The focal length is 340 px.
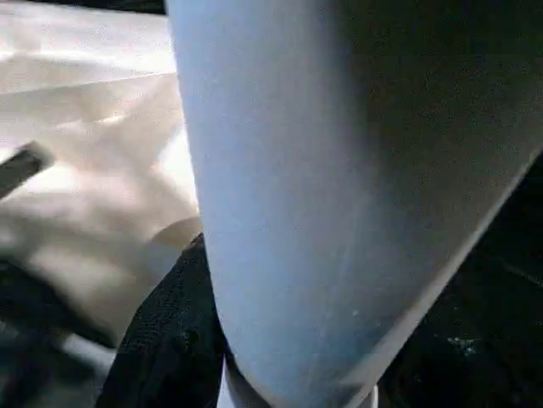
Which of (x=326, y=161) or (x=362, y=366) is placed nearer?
(x=326, y=161)

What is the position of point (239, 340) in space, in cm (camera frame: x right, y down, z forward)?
(-0.7, 2.9, 7.2)

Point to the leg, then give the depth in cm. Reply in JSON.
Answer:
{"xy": [339, 170], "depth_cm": 4.4}

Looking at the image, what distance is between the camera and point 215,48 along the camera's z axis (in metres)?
0.042

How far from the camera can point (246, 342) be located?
2.79 inches

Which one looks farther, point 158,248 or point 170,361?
point 158,248

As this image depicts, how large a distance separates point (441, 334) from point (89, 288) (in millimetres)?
168

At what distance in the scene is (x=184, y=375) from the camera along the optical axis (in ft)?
0.215

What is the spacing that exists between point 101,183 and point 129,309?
10.1 cm

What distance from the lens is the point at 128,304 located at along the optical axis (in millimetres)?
168

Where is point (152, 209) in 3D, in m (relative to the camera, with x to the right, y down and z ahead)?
(-0.075, 0.002, 0.213)

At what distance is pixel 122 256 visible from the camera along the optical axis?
0.188m

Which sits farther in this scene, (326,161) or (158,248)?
(158,248)

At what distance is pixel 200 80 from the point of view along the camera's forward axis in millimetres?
46

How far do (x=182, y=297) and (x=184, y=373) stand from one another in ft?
0.051

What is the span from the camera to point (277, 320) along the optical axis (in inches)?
2.45

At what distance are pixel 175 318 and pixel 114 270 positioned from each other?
130mm

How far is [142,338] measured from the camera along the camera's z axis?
65 millimetres
